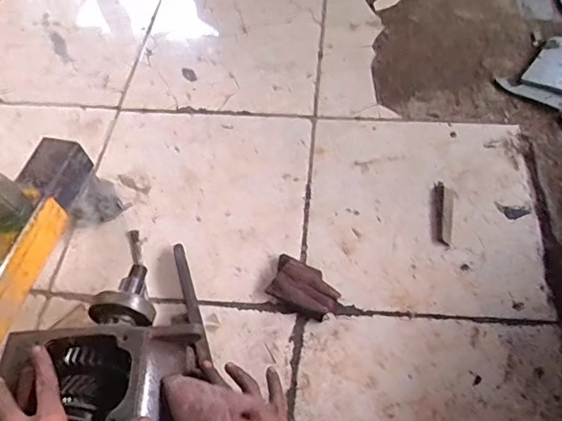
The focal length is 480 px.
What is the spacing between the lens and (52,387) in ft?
1.540

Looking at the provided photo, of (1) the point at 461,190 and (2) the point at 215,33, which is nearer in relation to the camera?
(1) the point at 461,190

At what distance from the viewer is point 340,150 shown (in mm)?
898

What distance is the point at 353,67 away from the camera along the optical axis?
3.329 feet

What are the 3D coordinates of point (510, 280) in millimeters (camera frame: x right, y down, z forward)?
(365, 111, 737)

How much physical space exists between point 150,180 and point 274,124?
26.0cm

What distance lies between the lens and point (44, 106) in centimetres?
102.1

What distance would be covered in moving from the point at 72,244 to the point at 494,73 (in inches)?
34.55

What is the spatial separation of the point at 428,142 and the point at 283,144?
0.275 metres

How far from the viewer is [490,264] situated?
75.5 centimetres

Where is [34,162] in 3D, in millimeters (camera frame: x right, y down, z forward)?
(-361, -71, 734)

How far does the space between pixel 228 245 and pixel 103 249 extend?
0.213 m

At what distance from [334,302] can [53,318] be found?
436 millimetres

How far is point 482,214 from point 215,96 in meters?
0.572

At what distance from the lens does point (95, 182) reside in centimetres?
81.2

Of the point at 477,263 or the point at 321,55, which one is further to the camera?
the point at 321,55

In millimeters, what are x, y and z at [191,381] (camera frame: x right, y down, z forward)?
(-95, 182, 518)

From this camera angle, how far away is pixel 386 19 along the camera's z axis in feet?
3.584

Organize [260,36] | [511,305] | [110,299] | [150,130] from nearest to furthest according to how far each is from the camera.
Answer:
[110,299] < [511,305] < [150,130] < [260,36]

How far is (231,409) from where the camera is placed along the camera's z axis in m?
0.484

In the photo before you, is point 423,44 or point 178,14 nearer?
point 423,44

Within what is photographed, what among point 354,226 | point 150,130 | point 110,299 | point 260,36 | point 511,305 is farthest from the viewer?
point 260,36

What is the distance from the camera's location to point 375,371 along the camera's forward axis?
0.685m
